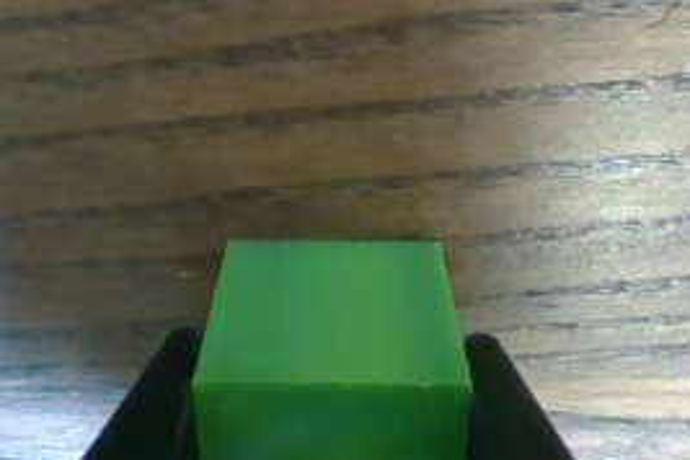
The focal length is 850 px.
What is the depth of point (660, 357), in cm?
11.0
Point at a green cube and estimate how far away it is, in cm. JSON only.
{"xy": [334, 368], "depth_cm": 7.8}
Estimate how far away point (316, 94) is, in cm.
10.0
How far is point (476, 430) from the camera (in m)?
0.080
